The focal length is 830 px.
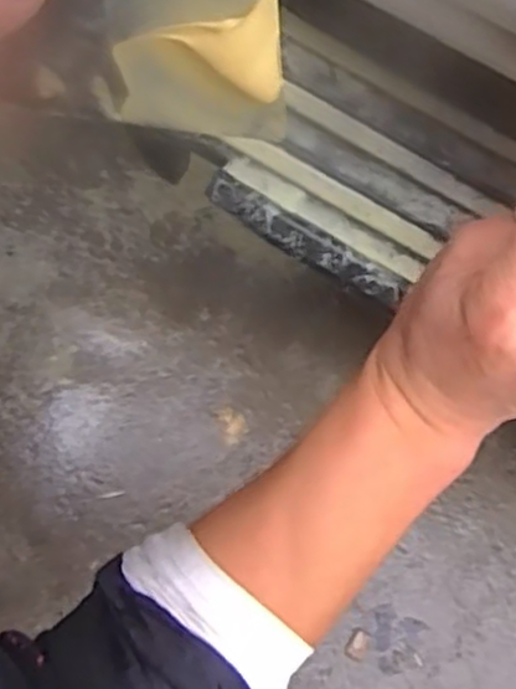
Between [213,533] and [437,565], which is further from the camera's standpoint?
[437,565]

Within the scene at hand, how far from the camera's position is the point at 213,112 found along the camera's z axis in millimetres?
270

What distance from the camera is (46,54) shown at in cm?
26.2

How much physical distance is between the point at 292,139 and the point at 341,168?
0.028m

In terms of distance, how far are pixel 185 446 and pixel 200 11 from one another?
19.46 inches

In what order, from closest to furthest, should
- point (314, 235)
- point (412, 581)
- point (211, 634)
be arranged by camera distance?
point (211, 634), point (314, 235), point (412, 581)

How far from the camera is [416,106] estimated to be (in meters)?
0.420

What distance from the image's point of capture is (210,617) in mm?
336

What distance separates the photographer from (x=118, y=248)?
2.376 feet

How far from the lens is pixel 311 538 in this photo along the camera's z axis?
334 mm

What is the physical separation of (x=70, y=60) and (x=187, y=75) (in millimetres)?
40

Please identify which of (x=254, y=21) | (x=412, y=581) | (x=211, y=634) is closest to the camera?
(x=254, y=21)

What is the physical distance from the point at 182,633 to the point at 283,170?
0.711 feet

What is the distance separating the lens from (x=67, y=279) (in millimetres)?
718

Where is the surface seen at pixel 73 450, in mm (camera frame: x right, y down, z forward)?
(-155, 88, 688)

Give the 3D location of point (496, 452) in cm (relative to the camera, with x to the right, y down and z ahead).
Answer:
(19.1, 8.6, 69.0)

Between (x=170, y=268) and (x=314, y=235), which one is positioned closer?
(x=314, y=235)

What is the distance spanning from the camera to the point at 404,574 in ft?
2.233

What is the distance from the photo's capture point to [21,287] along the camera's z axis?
2.340ft

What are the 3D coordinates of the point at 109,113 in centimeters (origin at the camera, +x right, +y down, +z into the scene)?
(-5.1, -8.0, 28.1)

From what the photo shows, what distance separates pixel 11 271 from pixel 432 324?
0.495 meters

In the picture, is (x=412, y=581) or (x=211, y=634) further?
(x=412, y=581)

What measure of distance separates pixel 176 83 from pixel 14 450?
0.489 meters
